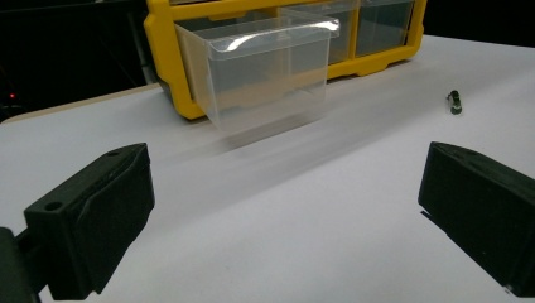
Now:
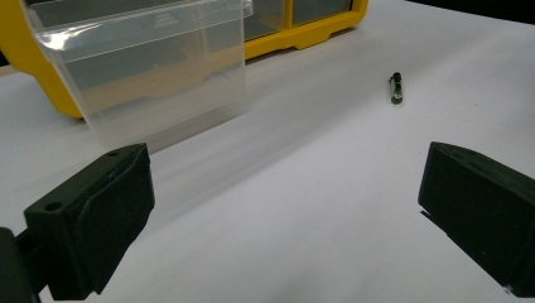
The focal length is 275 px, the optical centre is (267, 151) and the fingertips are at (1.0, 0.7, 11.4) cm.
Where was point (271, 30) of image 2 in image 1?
[337, 60]
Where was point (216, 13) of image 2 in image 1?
[315, 33]
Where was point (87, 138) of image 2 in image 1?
[198, 132]
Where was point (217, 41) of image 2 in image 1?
[303, 60]
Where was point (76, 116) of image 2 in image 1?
[190, 117]
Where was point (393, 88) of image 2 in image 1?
[452, 102]
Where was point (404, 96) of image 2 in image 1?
[463, 108]
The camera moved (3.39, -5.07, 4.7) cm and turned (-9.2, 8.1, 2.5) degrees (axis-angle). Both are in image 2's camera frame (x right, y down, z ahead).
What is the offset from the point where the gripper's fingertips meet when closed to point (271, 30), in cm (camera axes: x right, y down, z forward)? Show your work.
Match in image 1: (337, 60)
Lens distortion: small
Corrected for the turn = (337, 60) rotated by (9.2, -8.1, -2.5) degrees = (295, 9)
Disparity in x = 295 - 271 = 24 px
Pixels from centre = 295 - 267 = 28 px
Depth = (focal length · move right - pixels from centre · move ahead) / disparity = (275 · 3.39 - 28 · 4.7) / 24 = (932.25 - 131.6) / 24 = 800.65 / 24 = 33.4 cm
Right of the camera = (x - centre x) · depth / focal length = (271 - 267) · 33.4 / 275 = 0.5 cm
Down from the camera = (y - centre y) · depth / focal length = (30 - 151) · 33.4 / 275 = -14.7 cm
Offset = (right, down, depth) - fingertips = (0.5, -14.7, 33.4) - (1.0, 0.7, 11.4) = (-0.5, -15.4, 22.0) cm
Is that point where the fingertips would close? no
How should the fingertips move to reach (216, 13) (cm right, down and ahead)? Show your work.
Match in image 1: (315, 33)
Lens distortion: small
Corrected for the turn = (315, 33) rotated by (9.2, -8.1, -2.5) degrees = (271, -23)
Disparity in x = 271 - 216 = 55 px
Pixels from centre = 271 - 267 = 4 px
Depth = (focal length · move right - pixels from centre · move ahead) / disparity = (275 · 3.39 - 4 · 4.7) / 55 = (932.25 - 18.8) / 55 = 913.45 / 55 = 16.6 cm
Right of the camera = (x - centre x) · depth / focal length = (216 - 267) · 16.6 / 275 = -3.1 cm
Down from the camera = (y - centre y) · depth / focal length = (13 - 151) · 16.6 / 275 = -8.3 cm
Offset = (right, down, depth) - fingertips = (-3.1, -8.3, 16.6) - (1.0, 0.7, 11.4) = (-4.1, -9.0, 5.2) cm
Is that point where the fingertips would close? no
